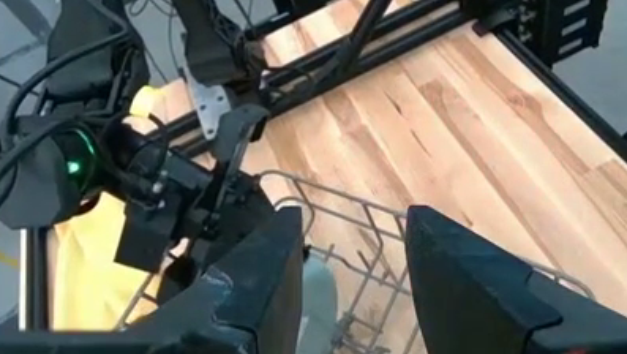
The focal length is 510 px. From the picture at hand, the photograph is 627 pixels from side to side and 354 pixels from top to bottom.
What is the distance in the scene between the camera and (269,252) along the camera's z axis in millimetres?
81

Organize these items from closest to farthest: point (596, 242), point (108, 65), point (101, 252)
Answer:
point (108, 65)
point (596, 242)
point (101, 252)

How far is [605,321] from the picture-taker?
0.206 feet

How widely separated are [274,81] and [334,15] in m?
0.180

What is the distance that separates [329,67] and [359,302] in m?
0.364

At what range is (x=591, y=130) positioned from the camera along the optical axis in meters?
0.623

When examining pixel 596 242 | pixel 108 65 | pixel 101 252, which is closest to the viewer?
pixel 108 65

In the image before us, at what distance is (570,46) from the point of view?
88.4 cm

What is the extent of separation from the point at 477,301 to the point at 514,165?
59.8cm

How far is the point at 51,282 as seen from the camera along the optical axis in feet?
2.417

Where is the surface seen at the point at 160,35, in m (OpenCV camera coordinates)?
(-0.721, -0.665, 2.363)

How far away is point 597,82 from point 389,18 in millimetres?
1143

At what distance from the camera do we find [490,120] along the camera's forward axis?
2.206 ft

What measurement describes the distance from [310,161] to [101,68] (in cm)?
36.6

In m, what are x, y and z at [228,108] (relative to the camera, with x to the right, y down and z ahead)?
(-0.129, -0.104, 0.769)

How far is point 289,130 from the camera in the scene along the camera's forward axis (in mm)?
765

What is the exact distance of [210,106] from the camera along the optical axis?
30.95 inches

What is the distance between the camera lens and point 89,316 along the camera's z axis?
0.666 m

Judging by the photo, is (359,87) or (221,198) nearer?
(221,198)

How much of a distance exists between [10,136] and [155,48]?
210.2 cm

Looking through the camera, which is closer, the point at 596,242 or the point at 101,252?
the point at 596,242

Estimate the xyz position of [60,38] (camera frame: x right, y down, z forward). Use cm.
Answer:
(-20.8, -11.4, 41.3)

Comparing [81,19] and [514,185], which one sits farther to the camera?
[514,185]
